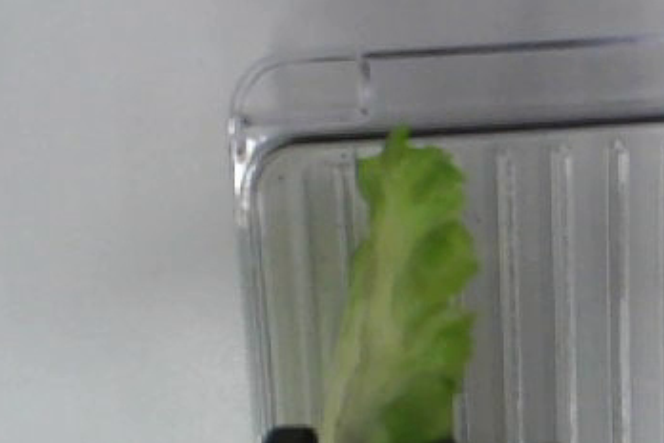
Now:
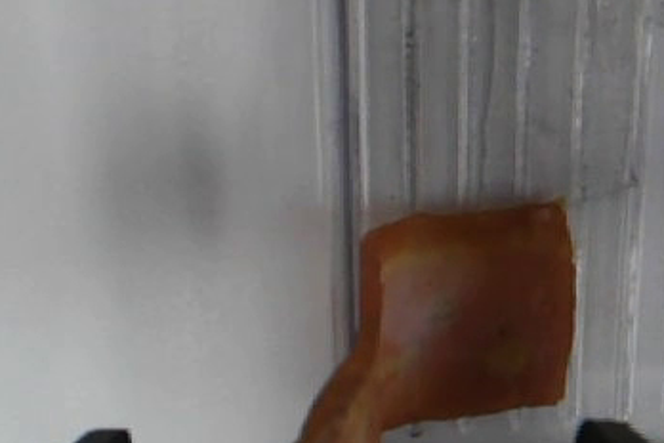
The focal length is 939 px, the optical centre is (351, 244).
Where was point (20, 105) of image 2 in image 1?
out of view
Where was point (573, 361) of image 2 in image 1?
out of view
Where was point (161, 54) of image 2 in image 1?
out of view
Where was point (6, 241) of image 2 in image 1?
out of view
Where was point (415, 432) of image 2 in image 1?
out of view
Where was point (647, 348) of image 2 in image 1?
out of view
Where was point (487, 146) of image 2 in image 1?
out of view
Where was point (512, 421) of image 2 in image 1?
out of view
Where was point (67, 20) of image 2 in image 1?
out of view
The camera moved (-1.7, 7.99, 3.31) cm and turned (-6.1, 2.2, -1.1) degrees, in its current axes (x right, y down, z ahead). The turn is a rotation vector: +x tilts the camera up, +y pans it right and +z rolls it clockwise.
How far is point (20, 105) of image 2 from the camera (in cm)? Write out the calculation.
Match in image 1: out of view, so can't triangulate
Depth ~ 17.3 cm
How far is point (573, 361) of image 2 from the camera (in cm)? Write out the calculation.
Match in image 1: out of view, so can't triangulate
Depth ~ 19.4 cm
